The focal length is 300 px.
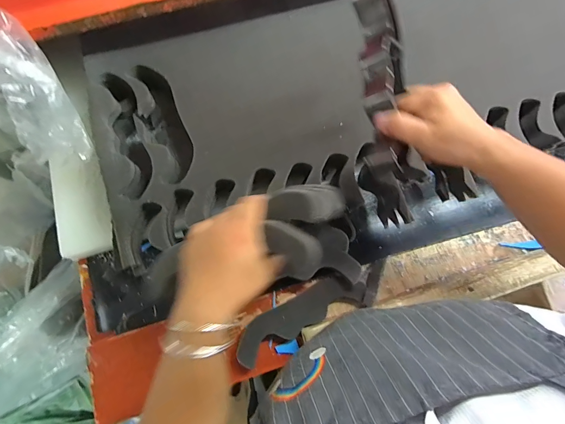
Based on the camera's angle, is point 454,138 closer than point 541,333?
No

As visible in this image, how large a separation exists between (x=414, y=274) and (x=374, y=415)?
0.32m

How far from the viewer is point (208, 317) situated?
271 millimetres

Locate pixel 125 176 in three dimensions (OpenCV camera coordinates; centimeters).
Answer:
(-22.4, -4.9, 42.1)

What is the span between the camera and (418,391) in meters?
0.20

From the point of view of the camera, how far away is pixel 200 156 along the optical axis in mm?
446

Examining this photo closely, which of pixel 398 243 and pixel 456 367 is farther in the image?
pixel 398 243

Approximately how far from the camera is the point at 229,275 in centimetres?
29.2

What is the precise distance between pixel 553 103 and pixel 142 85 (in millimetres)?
630

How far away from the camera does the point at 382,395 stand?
0.696 ft

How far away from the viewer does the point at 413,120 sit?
331 millimetres

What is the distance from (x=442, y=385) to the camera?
0.20 metres

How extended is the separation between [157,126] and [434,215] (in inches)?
19.34

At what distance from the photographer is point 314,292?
1.493ft

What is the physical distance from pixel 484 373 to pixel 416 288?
282 millimetres

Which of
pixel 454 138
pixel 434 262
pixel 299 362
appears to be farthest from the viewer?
pixel 434 262

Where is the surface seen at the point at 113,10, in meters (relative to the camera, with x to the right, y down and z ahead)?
(-0.237, -0.280, 0.415)

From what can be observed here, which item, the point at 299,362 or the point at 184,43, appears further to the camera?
the point at 184,43

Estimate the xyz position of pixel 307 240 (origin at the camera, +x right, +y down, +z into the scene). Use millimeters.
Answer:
(23, 28, 298)

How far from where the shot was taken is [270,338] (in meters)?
0.44

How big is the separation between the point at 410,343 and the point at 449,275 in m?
0.29

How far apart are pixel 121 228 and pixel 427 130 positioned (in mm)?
384

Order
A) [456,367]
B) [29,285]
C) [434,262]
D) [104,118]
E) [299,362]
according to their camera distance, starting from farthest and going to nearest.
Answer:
[29,285] → [434,262] → [104,118] → [299,362] → [456,367]
